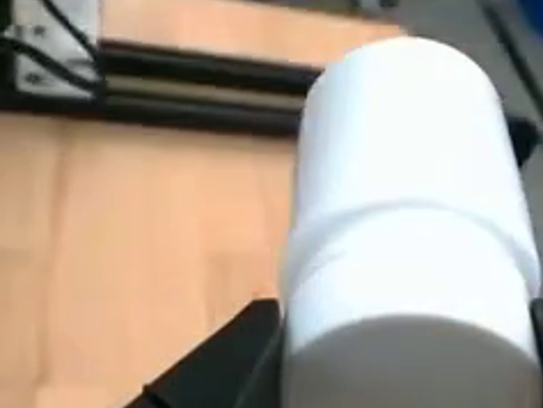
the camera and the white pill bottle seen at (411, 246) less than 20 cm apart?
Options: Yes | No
Yes
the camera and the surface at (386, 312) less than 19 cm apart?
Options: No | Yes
Yes
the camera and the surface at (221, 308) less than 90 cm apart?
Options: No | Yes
Yes
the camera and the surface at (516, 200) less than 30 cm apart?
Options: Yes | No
Yes
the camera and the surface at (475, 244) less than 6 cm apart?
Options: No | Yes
No
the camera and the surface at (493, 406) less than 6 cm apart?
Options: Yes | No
No
